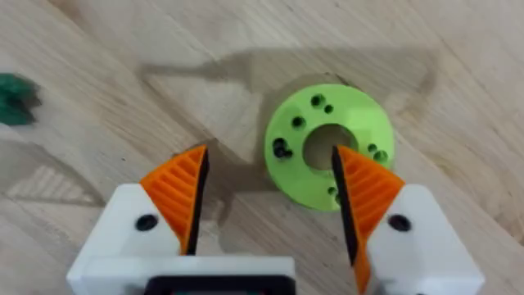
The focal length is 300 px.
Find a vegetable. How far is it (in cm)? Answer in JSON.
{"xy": [12, 97], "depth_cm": 20.3}
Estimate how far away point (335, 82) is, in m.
0.215
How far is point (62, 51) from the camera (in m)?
0.208
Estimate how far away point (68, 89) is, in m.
0.213
